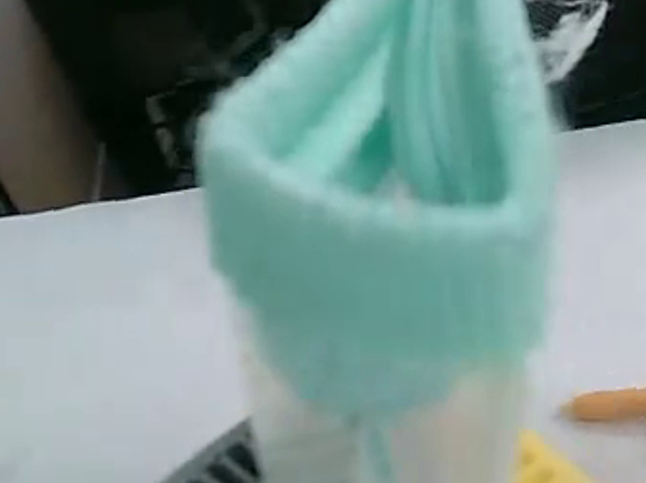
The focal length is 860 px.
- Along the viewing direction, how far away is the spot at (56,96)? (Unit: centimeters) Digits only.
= 136.6
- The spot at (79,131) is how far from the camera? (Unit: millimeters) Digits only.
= 1430
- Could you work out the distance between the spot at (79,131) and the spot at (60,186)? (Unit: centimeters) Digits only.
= 18.7
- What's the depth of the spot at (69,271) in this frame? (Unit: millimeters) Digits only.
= 469
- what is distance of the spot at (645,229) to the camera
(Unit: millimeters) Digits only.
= 422
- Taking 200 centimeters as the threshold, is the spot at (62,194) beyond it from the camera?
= No
